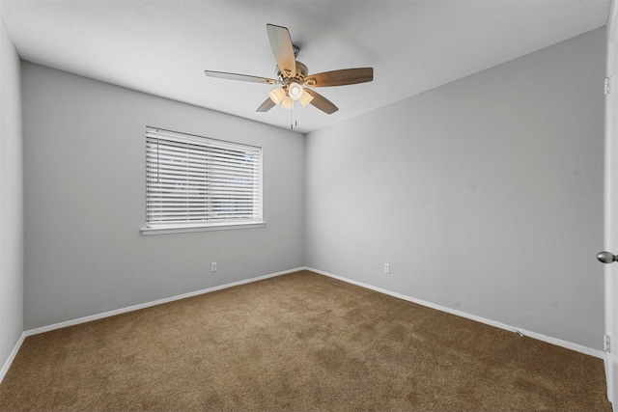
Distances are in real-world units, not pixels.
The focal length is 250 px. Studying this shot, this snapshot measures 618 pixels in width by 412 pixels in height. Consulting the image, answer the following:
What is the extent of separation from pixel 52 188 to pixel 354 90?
128 inches

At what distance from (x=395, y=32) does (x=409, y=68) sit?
23.4 inches

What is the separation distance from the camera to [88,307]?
2.60 meters

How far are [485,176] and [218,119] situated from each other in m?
3.34

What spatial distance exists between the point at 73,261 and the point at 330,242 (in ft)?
10.4

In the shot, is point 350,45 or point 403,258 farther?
point 403,258

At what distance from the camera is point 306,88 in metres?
2.14

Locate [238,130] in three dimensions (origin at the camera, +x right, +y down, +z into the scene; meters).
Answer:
(-1.05, -1.13, 3.78)

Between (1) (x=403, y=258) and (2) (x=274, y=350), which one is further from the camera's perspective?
(1) (x=403, y=258)

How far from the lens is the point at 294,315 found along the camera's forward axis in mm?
2738

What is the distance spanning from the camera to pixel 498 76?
241 centimetres

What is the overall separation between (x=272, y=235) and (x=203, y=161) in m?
1.57

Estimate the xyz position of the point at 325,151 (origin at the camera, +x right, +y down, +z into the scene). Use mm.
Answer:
(285, -912, 4258)

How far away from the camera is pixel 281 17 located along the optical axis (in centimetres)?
181

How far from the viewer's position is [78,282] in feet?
8.36

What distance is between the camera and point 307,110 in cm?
350

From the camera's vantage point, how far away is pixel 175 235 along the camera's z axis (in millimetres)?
3186

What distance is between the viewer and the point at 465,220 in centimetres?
265

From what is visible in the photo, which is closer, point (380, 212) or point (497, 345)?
point (497, 345)

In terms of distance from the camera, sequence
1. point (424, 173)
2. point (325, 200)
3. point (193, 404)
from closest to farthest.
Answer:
point (193, 404)
point (424, 173)
point (325, 200)

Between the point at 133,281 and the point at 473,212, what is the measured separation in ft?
12.4

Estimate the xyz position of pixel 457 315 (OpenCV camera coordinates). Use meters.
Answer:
(1.57, 1.17, 2.67)

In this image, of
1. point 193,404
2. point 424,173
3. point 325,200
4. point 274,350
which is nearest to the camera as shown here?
point 193,404
